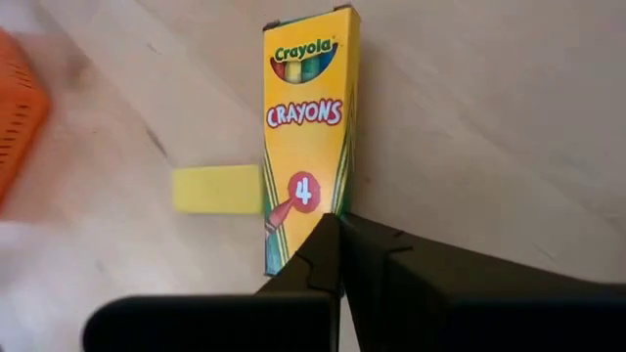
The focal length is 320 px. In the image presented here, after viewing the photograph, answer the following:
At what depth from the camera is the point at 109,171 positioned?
0.20m

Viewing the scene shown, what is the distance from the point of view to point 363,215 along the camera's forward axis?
0.13 metres

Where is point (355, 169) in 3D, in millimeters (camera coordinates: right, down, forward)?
(18, -2, 128)

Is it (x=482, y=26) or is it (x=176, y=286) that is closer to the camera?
(x=482, y=26)

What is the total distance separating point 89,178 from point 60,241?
0.06 m

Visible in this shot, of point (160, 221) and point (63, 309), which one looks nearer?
point (160, 221)

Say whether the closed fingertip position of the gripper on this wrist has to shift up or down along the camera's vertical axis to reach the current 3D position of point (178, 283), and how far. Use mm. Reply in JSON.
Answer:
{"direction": "down", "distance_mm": 39}

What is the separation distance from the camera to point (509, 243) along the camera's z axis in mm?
105

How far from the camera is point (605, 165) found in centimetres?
9.5

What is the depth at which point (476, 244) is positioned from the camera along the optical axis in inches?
4.31

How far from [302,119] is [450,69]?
2.20 inches

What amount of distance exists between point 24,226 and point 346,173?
0.27 meters

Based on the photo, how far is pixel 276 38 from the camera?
117 mm

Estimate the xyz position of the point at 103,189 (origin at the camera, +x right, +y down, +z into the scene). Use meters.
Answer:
(-0.131, 0.009, 0.198)

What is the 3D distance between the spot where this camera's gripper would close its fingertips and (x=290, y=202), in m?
0.02

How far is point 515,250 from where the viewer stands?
0.10 m

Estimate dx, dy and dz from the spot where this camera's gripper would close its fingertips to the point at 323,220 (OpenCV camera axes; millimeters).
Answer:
(-7, -5, -12)

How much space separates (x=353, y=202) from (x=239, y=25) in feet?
0.33

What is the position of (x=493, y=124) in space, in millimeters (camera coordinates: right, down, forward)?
(62, -17, 108)

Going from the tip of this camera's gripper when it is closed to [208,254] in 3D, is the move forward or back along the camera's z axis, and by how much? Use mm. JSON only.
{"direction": "forward", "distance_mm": 52}

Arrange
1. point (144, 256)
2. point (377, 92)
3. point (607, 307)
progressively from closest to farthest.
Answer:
1. point (607, 307)
2. point (377, 92)
3. point (144, 256)

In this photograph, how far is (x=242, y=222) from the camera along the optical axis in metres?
0.15

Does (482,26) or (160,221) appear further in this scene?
(160,221)

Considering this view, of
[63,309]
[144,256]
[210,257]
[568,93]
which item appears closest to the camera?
[568,93]

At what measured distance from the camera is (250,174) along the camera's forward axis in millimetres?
138

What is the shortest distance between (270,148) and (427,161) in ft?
0.19

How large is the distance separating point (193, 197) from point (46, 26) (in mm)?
192
